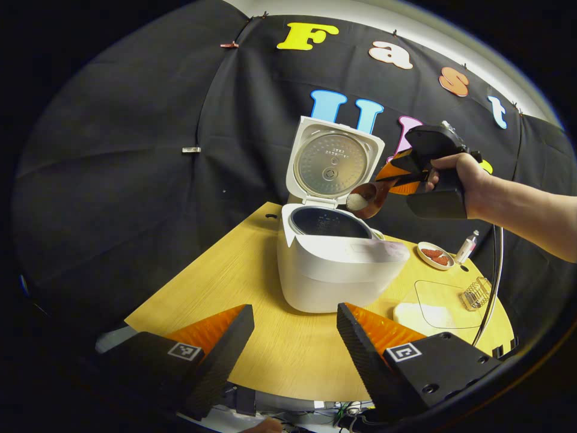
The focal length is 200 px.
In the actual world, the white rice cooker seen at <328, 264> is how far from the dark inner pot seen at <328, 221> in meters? 0.265 meters
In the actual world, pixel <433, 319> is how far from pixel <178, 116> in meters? 1.193 meters
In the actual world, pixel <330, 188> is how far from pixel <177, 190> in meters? 0.695 meters
